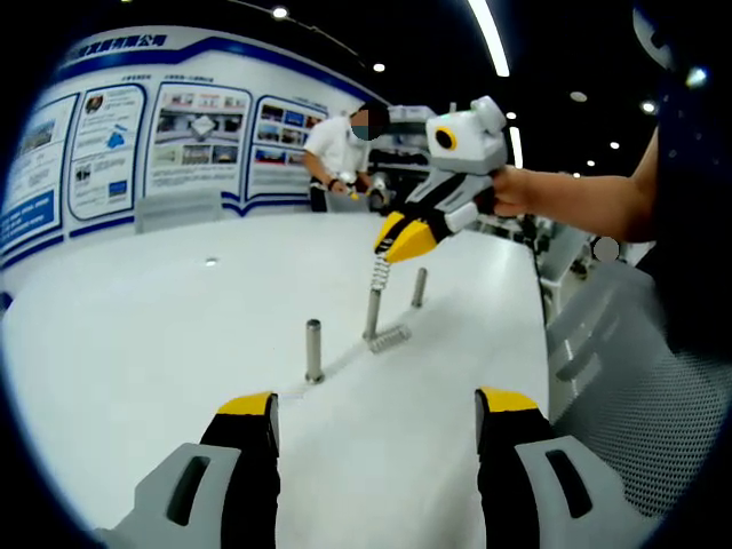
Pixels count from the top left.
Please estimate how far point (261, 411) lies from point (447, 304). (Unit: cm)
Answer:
Roughly 33.8 cm in a straight line.
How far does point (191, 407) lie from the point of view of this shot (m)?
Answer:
About 0.131 m from the camera.
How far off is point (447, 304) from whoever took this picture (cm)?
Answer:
Estimated at 37.6 cm.
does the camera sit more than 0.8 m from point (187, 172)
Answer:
Yes
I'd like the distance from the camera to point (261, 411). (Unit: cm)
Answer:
The camera is 8.2 cm from point (261, 411).
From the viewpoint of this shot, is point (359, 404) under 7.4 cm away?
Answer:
No
